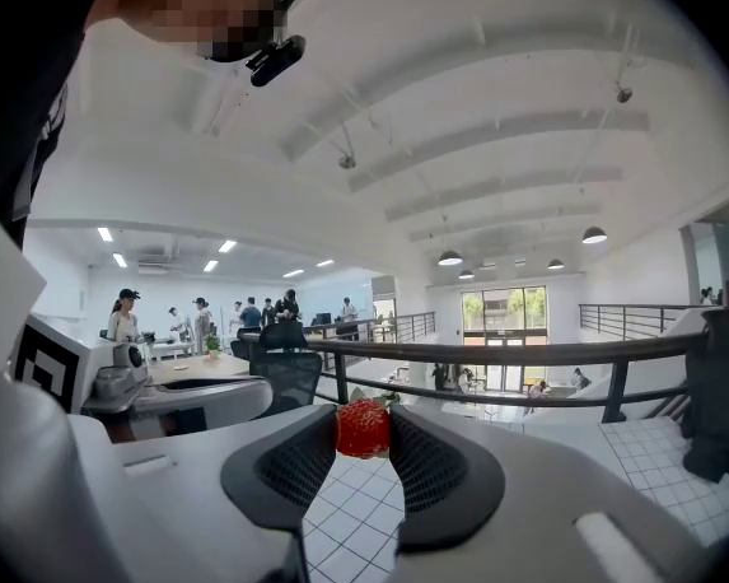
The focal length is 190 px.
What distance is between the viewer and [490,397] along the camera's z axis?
66.9 cm

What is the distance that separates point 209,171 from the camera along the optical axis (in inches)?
68.17

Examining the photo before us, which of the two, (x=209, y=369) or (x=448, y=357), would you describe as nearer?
(x=448, y=357)

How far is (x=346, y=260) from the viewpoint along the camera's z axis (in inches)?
152.79

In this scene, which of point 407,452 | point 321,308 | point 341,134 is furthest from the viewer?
point 321,308

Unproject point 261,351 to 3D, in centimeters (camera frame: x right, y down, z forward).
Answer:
(-70.8, 40.6, 118.2)

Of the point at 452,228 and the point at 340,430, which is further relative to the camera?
the point at 452,228

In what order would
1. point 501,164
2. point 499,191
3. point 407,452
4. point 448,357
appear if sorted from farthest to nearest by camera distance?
point 499,191 → point 501,164 → point 448,357 → point 407,452

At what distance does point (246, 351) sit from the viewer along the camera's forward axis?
193.1cm

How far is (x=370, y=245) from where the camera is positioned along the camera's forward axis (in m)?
4.375

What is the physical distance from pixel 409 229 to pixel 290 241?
373.9cm

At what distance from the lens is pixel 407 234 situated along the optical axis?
224.30 inches

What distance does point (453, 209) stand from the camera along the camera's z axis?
425.7 centimetres

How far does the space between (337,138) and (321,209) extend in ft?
3.977

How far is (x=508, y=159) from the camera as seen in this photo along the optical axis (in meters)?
2.647

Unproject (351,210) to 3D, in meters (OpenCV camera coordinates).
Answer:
(-0.265, -1.712, 3.935)

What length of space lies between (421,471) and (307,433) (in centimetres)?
5.5

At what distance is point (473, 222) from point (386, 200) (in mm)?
2396

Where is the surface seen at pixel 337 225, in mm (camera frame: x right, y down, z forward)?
(-500, -1243, 3548)

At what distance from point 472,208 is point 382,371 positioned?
437.0 cm

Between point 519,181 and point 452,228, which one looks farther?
point 452,228

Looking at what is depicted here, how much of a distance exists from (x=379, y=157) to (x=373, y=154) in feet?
0.440

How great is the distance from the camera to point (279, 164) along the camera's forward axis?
2481mm
